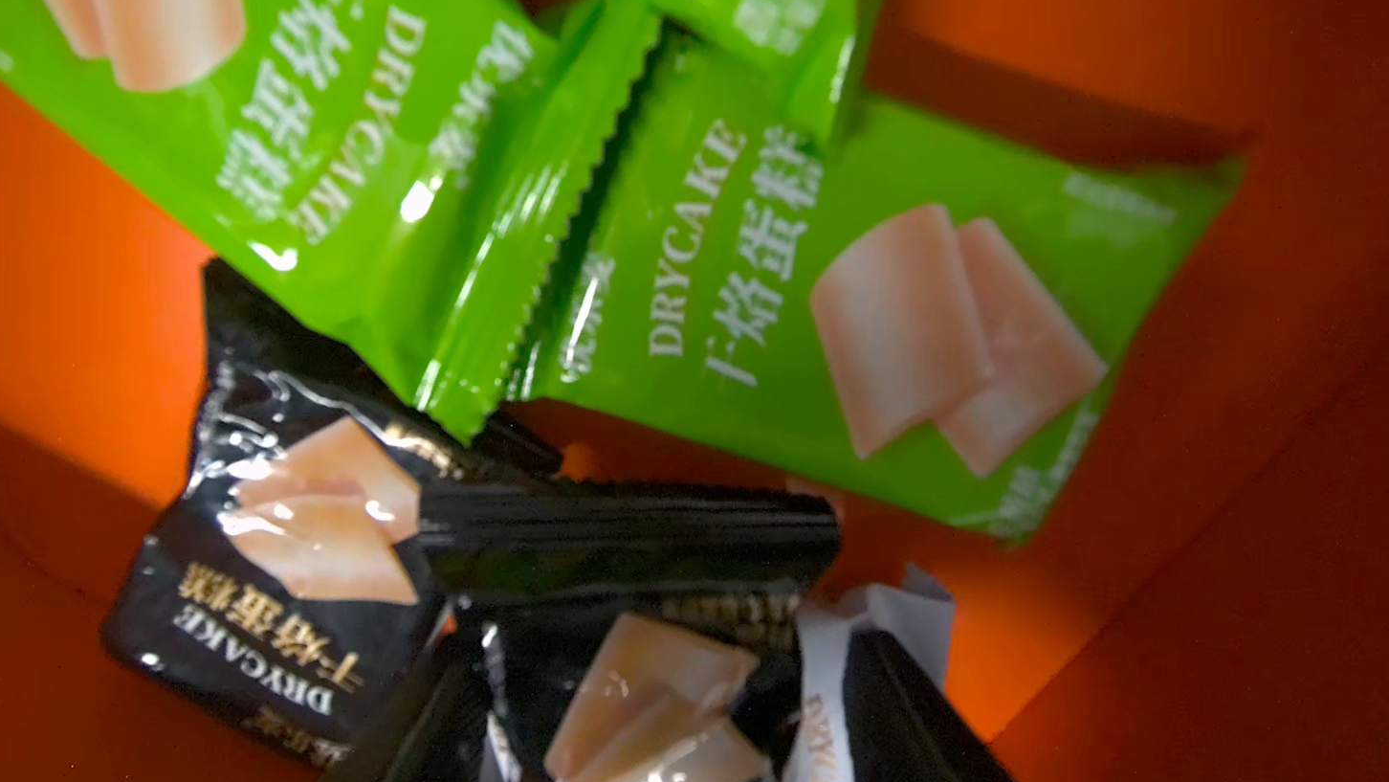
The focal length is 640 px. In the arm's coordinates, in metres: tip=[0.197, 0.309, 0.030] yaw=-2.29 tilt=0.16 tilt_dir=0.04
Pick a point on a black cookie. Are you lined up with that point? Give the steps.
Black cookie: pixel (648, 743)
Spot straight below the gripper: (638, 686)
Offset right in the image ≈ 0.003 m
Offset up in the image ≈ 0.008 m, ignoring height (the point only appears below the landing spot because of the viewpoint)
Image right, in the arm's axes = (cos(yaw), sin(yaw)) = (cos(-2.29), sin(-2.29)) = (-0.659, -0.752)
Image up, in the arm's axes = (-sin(yaw), cos(yaw)) = (0.752, -0.659)
Move = offset right × image right + offset up × image up = 0.003 × (-0.659, -0.752) + 0.008 × (0.752, -0.659) = (0.004, -0.008) m
New position = tip + move = (0.197, 0.309) + (0.004, -0.008) = (0.201, 0.301) m
Length of the move = √(0.004² + (-0.008)²) = 0.009 m
Lined up (within 0.02 m)? 0.009 < 0.02, so yes
